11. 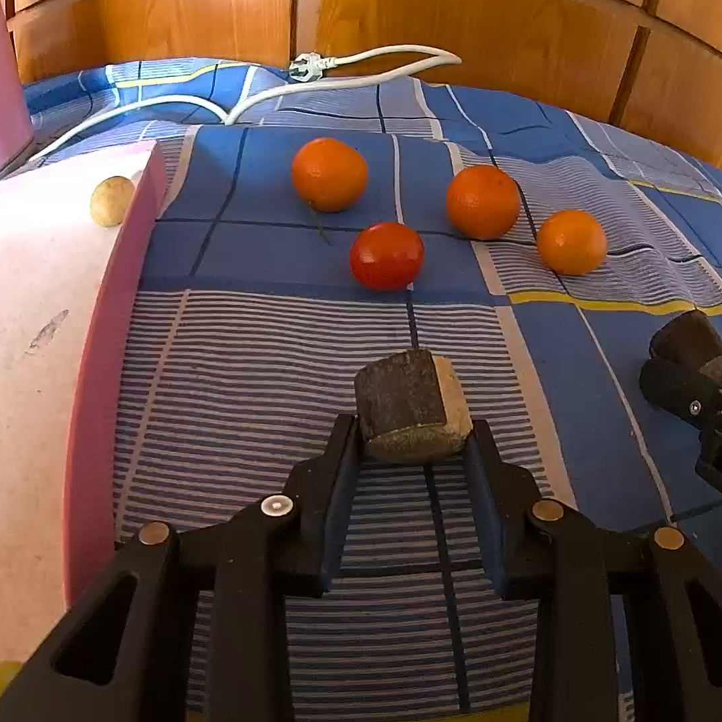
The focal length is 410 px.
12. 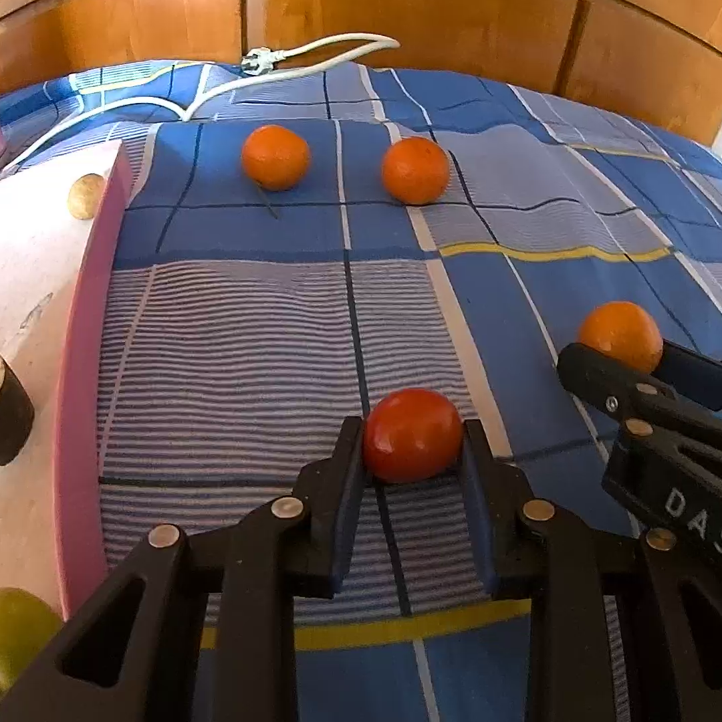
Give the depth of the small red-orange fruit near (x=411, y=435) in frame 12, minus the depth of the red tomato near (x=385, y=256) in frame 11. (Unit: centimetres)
-5.4
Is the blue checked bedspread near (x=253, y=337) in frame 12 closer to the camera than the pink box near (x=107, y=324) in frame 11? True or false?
False.
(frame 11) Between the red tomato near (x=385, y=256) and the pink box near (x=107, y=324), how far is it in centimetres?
10.6
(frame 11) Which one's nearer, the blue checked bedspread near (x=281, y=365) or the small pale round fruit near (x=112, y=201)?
blue checked bedspread
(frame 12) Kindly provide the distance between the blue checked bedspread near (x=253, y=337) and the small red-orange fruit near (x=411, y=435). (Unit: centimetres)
7.8
